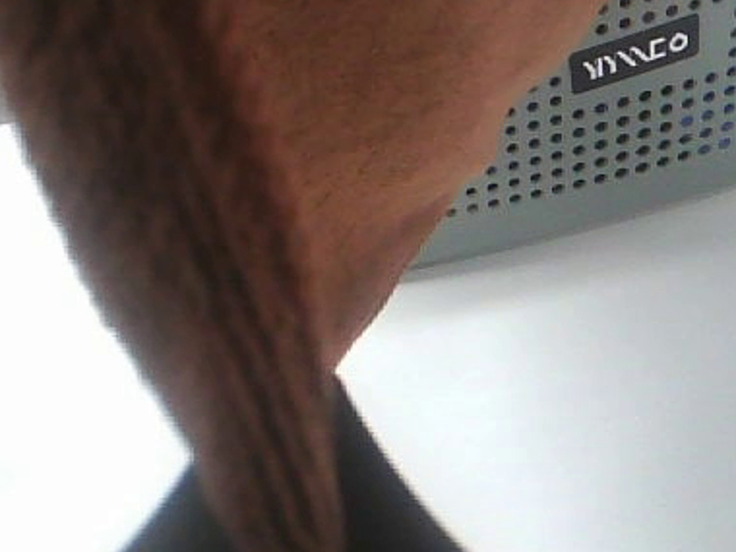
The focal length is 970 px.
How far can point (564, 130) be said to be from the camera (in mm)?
423

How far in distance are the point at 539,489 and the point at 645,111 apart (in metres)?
0.169

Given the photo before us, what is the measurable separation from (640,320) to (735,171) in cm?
9.6

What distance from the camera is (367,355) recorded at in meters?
0.445

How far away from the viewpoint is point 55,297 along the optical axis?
513mm

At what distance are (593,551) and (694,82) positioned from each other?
198 millimetres

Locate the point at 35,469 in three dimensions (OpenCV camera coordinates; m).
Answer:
(-0.148, 0.086, 0.431)

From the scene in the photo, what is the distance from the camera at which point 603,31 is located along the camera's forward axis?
15.34 inches

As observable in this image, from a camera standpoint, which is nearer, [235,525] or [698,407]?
[235,525]

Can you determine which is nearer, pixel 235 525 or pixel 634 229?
pixel 235 525

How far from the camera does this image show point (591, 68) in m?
0.401

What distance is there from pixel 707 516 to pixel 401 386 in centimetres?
12.8

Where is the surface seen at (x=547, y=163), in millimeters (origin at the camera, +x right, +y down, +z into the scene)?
(79, -50, 435)

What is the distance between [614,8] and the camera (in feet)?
1.249

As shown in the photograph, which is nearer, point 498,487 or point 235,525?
point 235,525

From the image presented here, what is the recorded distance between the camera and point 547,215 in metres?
0.463

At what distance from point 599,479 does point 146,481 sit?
0.184 m

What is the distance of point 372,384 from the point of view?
433 mm

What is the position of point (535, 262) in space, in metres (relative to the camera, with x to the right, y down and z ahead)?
(0.079, -0.007, 0.470)

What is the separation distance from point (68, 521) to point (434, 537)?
35.9cm

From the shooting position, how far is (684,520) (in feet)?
1.201
